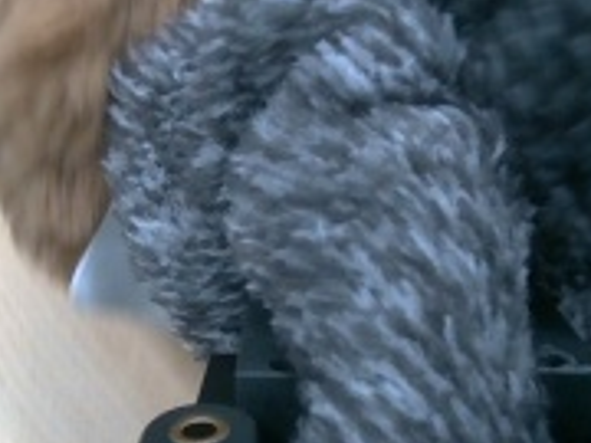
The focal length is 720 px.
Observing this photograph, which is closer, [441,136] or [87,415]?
[441,136]

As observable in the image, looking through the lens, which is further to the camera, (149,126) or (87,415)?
(87,415)

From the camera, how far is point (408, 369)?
0.226 ft

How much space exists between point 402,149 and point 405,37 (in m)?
0.013

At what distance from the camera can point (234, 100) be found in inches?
3.37

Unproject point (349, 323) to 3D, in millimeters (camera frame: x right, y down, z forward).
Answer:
(6, 11, 73)

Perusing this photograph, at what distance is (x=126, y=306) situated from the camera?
10.7 centimetres

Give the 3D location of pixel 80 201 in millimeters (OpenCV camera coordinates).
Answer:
(-29, -3, 99)

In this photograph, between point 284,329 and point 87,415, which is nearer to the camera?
point 284,329

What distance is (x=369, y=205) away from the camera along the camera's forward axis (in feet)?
0.248

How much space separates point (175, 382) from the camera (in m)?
0.161

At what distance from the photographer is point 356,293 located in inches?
2.90

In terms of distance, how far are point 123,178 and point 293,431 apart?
0.041m

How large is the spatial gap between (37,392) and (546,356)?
121 millimetres

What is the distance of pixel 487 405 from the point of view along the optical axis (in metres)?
0.068

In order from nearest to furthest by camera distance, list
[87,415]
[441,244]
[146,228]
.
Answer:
1. [441,244]
2. [146,228]
3. [87,415]

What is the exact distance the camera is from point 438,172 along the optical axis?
0.075 metres

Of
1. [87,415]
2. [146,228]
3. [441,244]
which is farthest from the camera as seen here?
[87,415]

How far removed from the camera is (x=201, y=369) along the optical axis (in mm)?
162

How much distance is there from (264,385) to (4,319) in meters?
0.113

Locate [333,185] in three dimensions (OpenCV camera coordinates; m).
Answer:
(0.004, -0.004, 0.078)

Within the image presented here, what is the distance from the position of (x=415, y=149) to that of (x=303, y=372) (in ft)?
0.087
